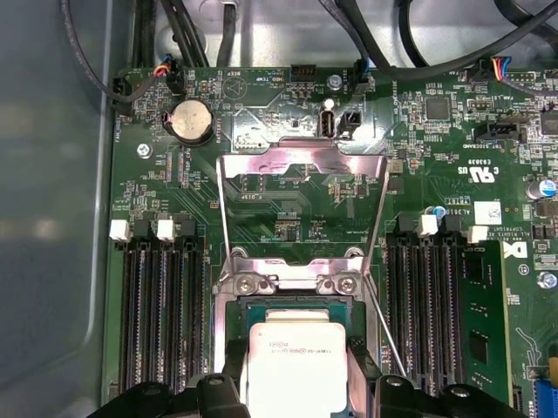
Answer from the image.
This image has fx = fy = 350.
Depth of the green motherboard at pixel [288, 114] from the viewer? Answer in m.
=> 0.173 m
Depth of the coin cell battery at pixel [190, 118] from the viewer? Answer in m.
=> 0.167 m
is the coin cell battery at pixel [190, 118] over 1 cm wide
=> Yes
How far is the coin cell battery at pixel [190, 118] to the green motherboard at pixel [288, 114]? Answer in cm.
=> 4.8 cm
